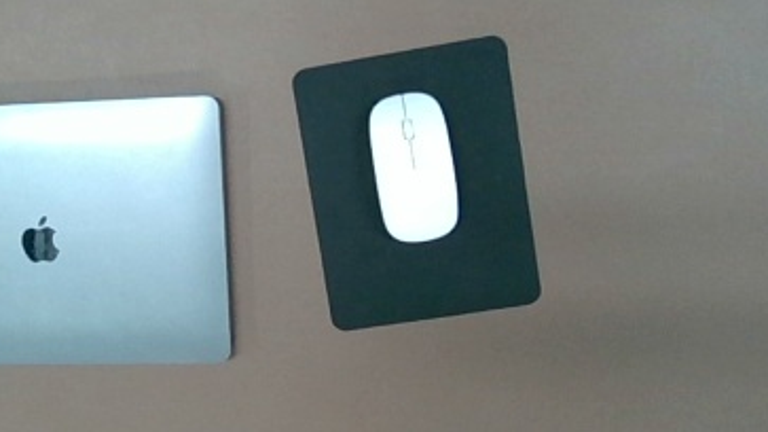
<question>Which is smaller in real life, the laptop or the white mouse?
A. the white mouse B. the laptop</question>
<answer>A. the white mouse</answer>
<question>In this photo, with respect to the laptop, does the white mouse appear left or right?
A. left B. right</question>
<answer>B. right</answer>
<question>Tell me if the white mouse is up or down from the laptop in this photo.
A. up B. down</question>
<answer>A. up</answer>
